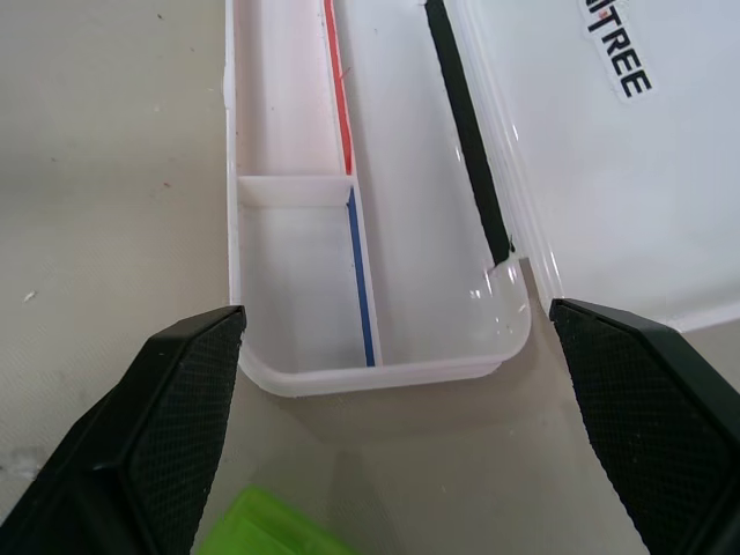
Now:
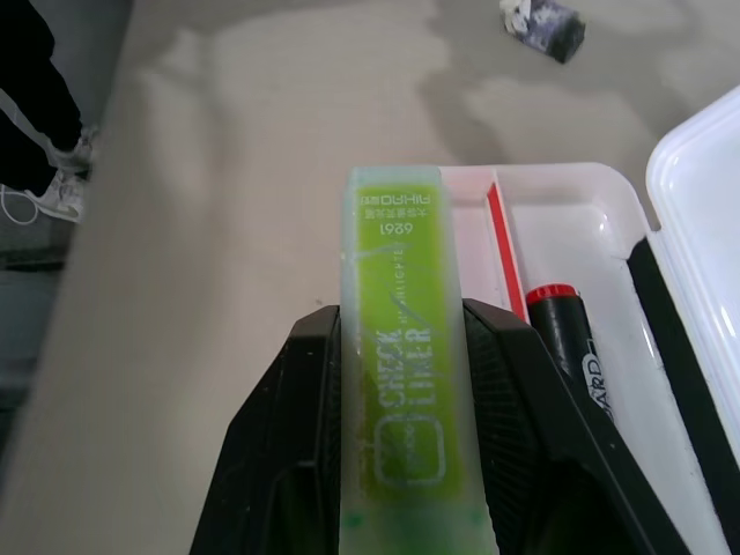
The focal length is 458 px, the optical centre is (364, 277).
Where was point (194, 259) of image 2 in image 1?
out of view
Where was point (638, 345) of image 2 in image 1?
[428, 63]
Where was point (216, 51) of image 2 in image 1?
out of view
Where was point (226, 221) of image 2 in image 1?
out of view
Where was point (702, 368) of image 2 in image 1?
[466, 62]
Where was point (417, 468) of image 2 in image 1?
out of view
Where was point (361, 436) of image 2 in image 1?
out of view
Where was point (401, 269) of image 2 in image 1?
out of view
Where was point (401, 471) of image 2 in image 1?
out of view
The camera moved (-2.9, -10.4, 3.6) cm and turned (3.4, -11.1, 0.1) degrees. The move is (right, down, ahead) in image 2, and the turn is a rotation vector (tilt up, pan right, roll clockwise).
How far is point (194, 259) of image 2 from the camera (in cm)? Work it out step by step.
Match in image 1: out of view, so can't triangulate
Estimated depth ≈ 17.7 cm
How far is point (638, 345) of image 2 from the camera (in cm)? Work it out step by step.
Match in image 1: (428, 63)
Lens distortion: small
Without the rotation = (428, 63) rotated by (-3.4, 11.1, -0.1) degrees = (519, 86)
Disparity in y = 86 - 345 = -259 px
Pixels from centre = 86 - 277 = -191 px
Depth = (focal length × move down - pixels from centre × move ahead) / disparity = (458 × (-10.4) - (-191) × 3.6) / (-259) = (-4763.2 - (-687.6)) / (-259) = -4075.6 / (-259) = 15.7 cm
